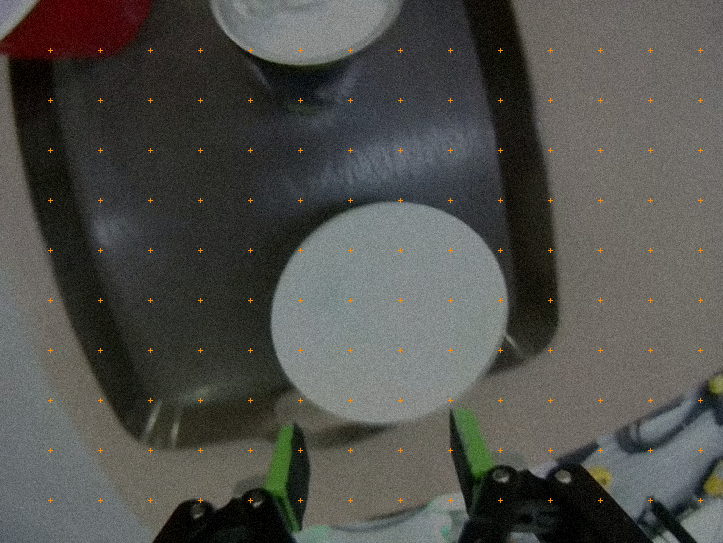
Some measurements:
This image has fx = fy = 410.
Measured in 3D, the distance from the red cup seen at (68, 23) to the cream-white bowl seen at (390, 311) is 19.8 centimetres.
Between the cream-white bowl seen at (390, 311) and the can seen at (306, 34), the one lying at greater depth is the cream-white bowl.
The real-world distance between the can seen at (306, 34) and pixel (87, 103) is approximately 16.8 centimetres.
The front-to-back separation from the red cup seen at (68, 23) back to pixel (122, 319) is 11.3 centimetres.
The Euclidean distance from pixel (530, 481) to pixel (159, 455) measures 26.6 centimetres.
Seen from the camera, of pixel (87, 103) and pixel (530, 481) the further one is pixel (87, 103).
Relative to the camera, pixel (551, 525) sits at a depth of 8.2 centimetres.
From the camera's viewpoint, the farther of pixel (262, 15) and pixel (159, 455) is pixel (159, 455).
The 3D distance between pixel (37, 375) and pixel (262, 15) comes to 27.7 centimetres.
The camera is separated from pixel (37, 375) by 22.4 centimetres.
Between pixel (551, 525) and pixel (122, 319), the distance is 24.5 centimetres.
